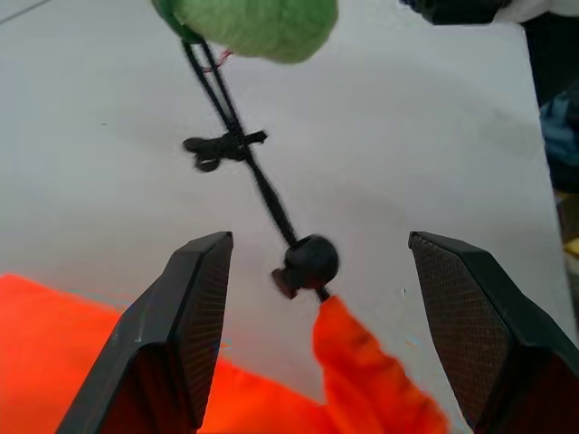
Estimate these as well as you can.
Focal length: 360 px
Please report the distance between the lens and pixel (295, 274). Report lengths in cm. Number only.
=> 11.0
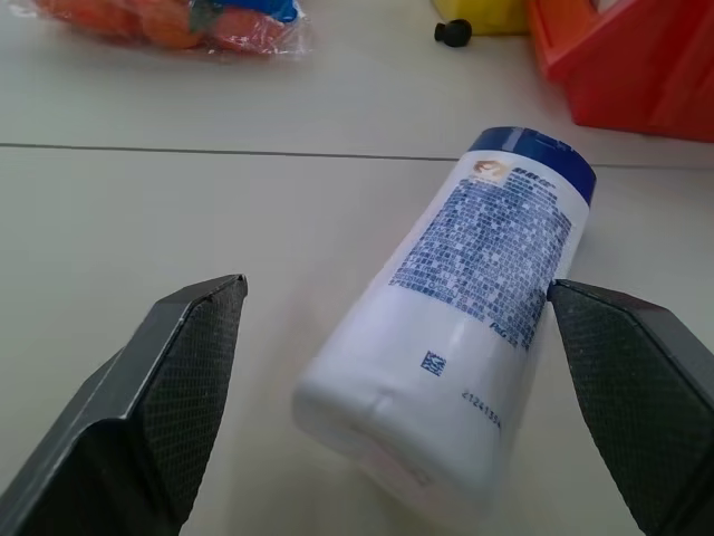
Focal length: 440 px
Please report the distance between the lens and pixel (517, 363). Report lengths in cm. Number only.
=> 9.9
